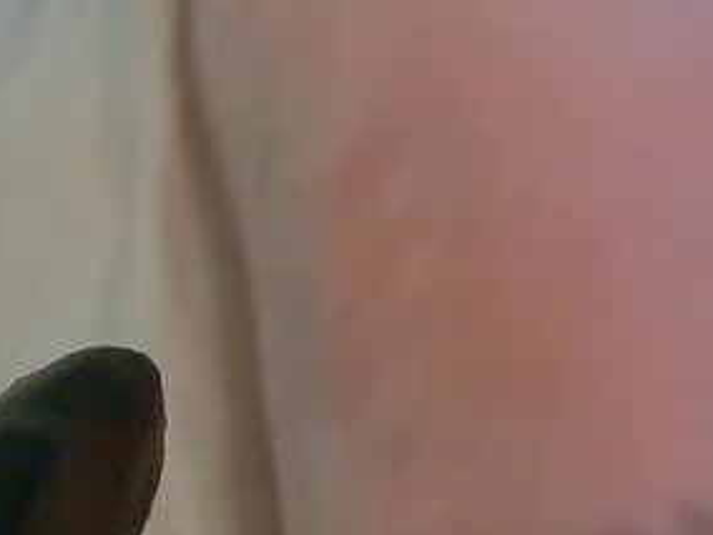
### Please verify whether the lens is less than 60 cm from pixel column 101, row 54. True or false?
true

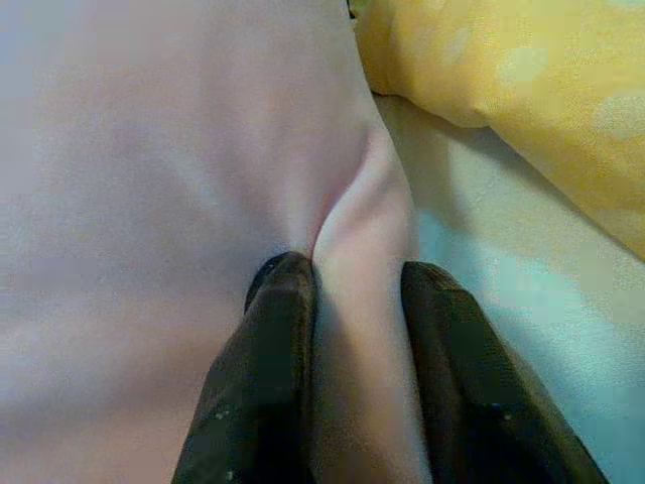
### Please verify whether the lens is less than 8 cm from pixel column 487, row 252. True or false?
false

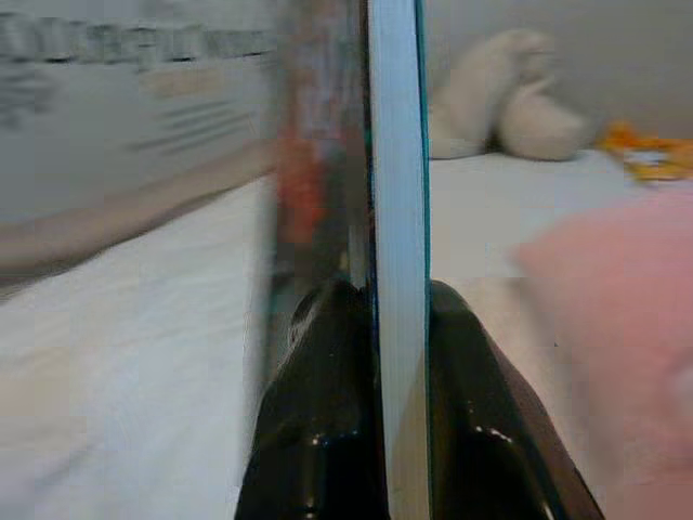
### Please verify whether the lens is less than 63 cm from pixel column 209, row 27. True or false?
false

